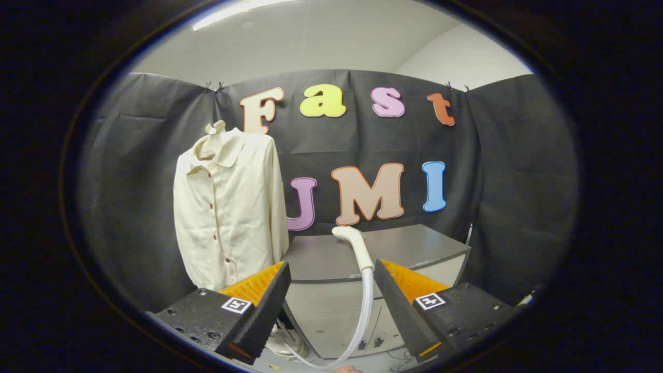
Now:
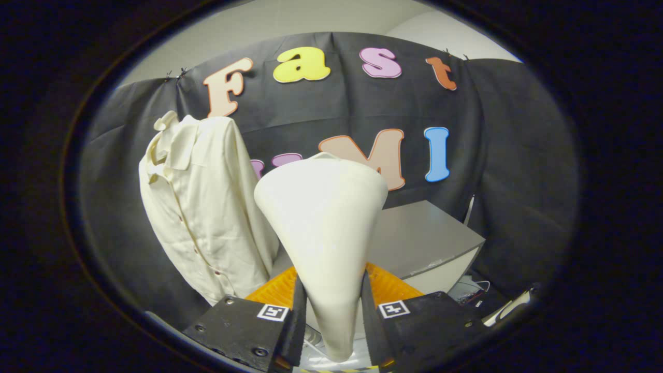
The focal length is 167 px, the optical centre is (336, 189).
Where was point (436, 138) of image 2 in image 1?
[434, 171]
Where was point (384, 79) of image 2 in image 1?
[389, 117]
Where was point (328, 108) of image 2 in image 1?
[342, 142]
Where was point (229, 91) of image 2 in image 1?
[262, 116]
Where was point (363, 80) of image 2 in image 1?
[372, 119]
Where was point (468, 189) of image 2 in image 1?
[465, 219]
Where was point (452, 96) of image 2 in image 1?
[450, 131]
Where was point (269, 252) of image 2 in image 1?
[280, 247]
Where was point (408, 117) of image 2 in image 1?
[409, 153]
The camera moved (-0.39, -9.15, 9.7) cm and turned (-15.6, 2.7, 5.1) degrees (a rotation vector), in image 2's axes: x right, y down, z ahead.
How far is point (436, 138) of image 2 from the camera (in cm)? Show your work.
In image 1: (434, 171)
Lens distortion: too large to triangulate
Depth ≈ 63.0 cm
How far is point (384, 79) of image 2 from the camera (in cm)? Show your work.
In image 1: (389, 117)
Lens distortion: too large to triangulate
Depth ≈ 52.2 cm
